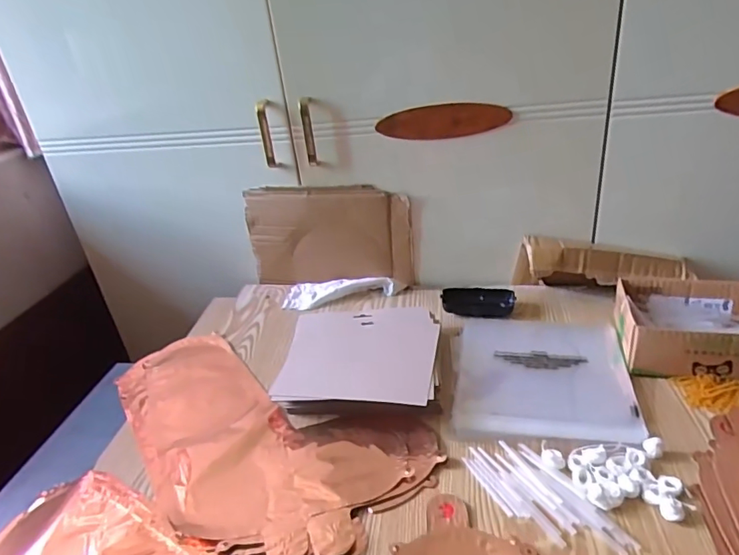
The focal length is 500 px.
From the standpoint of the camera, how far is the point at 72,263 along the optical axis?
118.2 centimetres

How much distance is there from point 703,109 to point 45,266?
127.6 centimetres

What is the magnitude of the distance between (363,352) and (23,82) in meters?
0.902

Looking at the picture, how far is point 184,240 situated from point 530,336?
94.3cm

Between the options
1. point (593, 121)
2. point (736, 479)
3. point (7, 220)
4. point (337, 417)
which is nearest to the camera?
point (736, 479)

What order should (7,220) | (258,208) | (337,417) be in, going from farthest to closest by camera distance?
(7,220), (258,208), (337,417)

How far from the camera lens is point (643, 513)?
18.54 inches

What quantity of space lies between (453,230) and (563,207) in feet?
0.569

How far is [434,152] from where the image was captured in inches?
30.75

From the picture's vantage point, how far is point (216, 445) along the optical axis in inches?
23.37

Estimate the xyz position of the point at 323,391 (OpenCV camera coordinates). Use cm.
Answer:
(-5.6, 14.0, 61.9)

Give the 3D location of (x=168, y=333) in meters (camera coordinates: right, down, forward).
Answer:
(-0.497, 0.138, 1.248)

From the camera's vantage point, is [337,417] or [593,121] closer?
[337,417]

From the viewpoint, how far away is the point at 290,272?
91.9 cm

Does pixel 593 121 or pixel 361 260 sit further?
pixel 361 260

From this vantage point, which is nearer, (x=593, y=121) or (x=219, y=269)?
(x=593, y=121)

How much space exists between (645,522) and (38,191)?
1219 mm

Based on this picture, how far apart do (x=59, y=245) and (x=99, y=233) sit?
0.150 meters

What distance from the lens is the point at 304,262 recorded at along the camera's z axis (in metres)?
0.904

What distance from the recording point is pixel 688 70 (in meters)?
0.989

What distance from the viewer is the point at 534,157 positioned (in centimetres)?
76.1

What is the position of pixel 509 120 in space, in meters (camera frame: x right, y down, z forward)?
(0.205, -0.230, 0.739)

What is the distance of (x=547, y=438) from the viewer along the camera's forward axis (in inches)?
21.56
